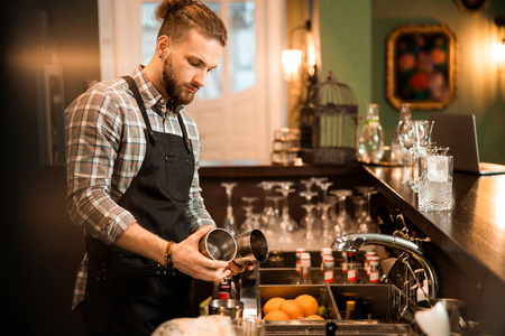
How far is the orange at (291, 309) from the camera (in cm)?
202.5
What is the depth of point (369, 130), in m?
3.654
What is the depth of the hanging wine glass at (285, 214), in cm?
318.9
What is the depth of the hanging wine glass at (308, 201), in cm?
314.1
